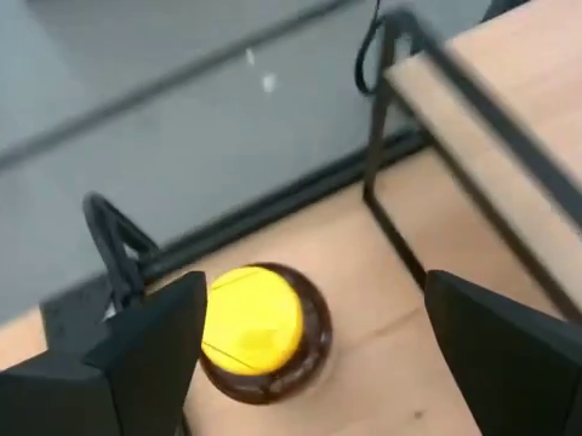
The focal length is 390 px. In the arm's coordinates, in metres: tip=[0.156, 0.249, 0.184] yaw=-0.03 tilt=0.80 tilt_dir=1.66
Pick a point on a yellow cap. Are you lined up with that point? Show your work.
Yellow cap: pixel (254, 330)
Spot straight below the gripper: (326, 340)
Error right in the picture ≈ -0.029 m
Error up in the picture ≈ -0.001 m
Picture right, in the arm's axes = (cos(yaw), sin(yaw)) = (cos(-0.03), sin(-0.03)) = (1.000, -0.030)
Picture up, in the arm's axes = (-sin(yaw), cos(yaw)) = (0.030, 1.000)
Move = error right * picture right + error up * picture up = -0.029 * (1.000, -0.030) + (-0.001) * (0.030, 1.000) = (-0.029, 0.000) m
Target = tip + move = (0.156, 0.249) + (-0.029, 0.000) = (0.127, 0.249) m
Length of the move = sqrt((-0.029)^2 + 0.000^2) = 0.029 m
Lined up (within 0.02 m)? 0.029 >= 0.02, so no
